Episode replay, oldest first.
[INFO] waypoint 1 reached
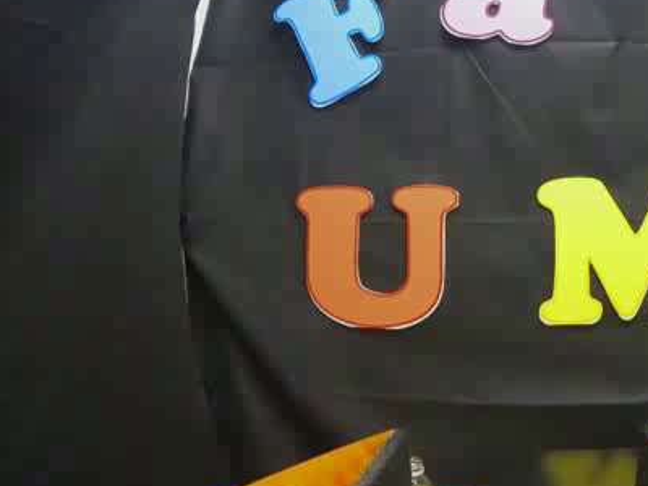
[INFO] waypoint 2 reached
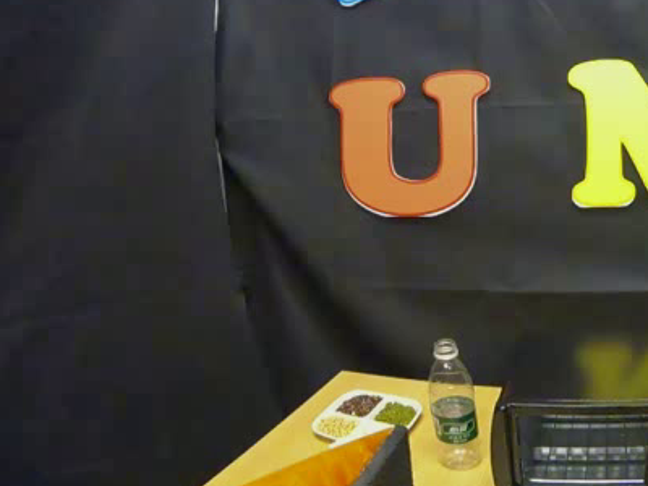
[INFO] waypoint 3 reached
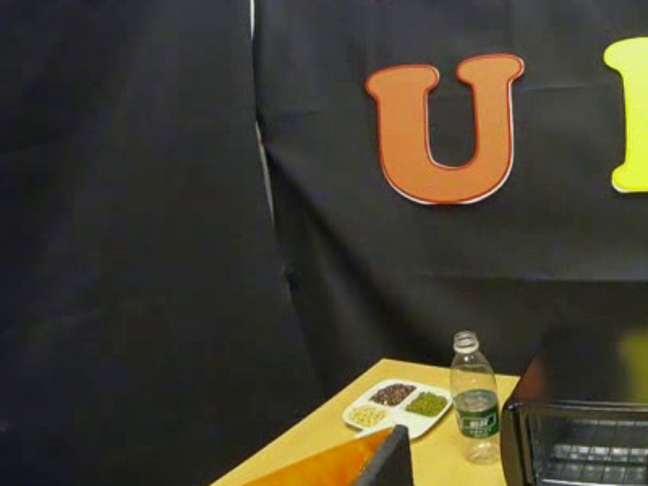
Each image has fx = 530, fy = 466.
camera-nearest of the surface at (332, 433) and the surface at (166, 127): surface at (332, 433)
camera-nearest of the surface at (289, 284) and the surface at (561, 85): surface at (561, 85)
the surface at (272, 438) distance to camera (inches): 42.6
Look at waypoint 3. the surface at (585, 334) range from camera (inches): 21.3
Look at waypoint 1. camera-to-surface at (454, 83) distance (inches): 34.0
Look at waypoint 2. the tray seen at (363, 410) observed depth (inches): 30.5
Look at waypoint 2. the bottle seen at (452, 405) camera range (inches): 23.5
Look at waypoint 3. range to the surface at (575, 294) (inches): 30.5
